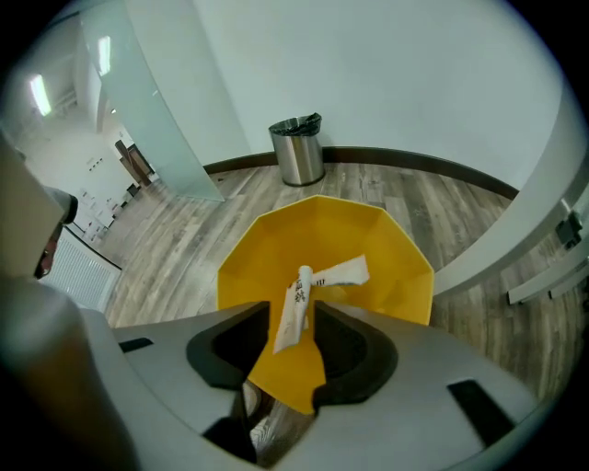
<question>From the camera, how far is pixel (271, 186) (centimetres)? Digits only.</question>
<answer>75.8</answer>
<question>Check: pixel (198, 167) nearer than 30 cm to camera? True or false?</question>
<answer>false</answer>
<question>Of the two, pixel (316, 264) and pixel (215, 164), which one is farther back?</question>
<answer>pixel (215, 164)</answer>
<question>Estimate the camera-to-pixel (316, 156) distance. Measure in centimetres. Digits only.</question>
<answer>60.3</answer>
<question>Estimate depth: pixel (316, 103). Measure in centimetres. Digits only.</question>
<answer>54.7</answer>
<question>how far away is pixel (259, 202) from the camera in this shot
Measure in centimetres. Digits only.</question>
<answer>69.3</answer>
